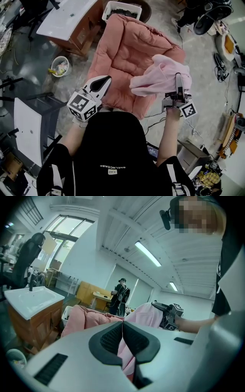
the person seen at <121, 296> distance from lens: 1.61 m
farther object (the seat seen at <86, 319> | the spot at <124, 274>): the spot at <124, 274>
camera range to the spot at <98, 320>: 0.47 m
